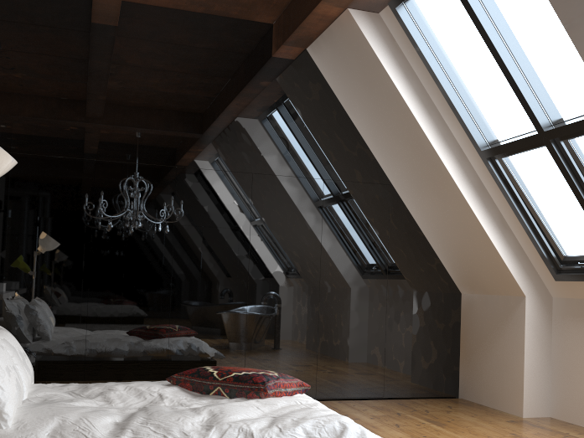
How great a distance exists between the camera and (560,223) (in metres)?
5.55

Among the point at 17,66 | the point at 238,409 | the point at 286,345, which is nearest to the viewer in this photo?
the point at 238,409

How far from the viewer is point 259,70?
22.0 feet

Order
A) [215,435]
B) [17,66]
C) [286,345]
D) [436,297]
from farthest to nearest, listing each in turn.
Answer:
[436,297] → [286,345] → [17,66] → [215,435]

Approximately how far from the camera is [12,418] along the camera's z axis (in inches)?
123

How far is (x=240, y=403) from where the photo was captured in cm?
385

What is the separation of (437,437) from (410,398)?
1.80 metres

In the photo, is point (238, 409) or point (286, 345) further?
point (286, 345)

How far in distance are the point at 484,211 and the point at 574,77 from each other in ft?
5.58

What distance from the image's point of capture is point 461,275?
6.86 meters

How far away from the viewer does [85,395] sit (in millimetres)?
4110

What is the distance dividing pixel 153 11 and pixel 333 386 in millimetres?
3634

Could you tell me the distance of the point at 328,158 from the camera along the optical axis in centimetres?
682

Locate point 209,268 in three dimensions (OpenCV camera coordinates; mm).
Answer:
(-712, 428, 6451)

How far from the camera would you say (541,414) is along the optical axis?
19.7 feet

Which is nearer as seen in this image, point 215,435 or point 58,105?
point 215,435

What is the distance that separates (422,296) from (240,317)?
176 centimetres

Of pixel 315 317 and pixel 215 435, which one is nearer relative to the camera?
pixel 215 435

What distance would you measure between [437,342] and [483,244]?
1305mm

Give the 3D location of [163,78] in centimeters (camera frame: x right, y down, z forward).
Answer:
(-109, -120, 647)

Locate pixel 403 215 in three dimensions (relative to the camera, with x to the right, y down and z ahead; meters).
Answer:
(1.06, -0.03, 6.99)

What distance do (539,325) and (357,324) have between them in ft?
5.35

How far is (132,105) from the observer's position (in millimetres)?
6376
